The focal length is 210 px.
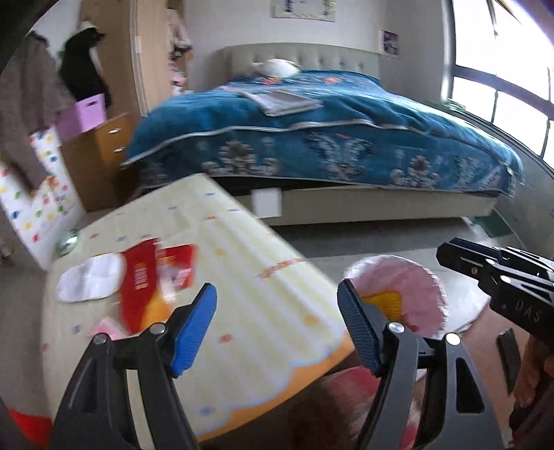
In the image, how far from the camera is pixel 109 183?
1.065 meters

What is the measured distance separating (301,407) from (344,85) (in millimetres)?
2162

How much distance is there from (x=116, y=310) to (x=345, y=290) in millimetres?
281

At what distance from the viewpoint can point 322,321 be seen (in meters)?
0.212

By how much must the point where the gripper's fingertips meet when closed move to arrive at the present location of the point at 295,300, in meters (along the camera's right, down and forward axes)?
(0.022, 0.041, 0.102)

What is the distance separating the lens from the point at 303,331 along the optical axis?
204mm

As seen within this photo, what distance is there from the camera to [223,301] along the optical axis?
9.14 inches

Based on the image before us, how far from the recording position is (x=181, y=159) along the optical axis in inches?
21.90

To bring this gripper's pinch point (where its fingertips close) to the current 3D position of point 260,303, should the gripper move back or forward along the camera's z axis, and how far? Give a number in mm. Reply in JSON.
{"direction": "forward", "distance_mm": 100}

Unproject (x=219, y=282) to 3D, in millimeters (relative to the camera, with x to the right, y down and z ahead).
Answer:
(-70, 60, 253)

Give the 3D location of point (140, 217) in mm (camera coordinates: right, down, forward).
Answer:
(-273, -32, 365)

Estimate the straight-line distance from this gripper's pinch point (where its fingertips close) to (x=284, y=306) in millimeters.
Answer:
108

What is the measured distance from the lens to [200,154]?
552mm

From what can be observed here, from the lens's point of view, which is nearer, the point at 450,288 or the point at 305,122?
the point at 305,122

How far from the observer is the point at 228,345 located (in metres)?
0.192

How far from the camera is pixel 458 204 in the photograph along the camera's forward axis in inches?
29.35

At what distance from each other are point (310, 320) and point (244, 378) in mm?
92

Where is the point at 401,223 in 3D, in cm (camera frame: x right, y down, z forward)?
(64.1, -5.1, 96.7)

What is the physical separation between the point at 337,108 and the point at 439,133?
1.236ft

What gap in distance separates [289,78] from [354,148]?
5.379 feet

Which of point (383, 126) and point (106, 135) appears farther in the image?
point (106, 135)

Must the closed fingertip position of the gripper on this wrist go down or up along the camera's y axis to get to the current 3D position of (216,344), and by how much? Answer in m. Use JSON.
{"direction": "down", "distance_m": 0.079}

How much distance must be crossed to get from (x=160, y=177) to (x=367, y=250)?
839 millimetres

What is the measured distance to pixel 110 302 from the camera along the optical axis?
0.220 meters

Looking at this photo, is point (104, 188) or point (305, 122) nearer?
point (305, 122)

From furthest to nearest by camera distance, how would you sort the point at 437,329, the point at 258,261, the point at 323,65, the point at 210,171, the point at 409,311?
1. the point at 323,65
2. the point at 210,171
3. the point at 409,311
4. the point at 437,329
5. the point at 258,261

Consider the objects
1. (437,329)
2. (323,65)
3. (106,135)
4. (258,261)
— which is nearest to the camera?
(258,261)
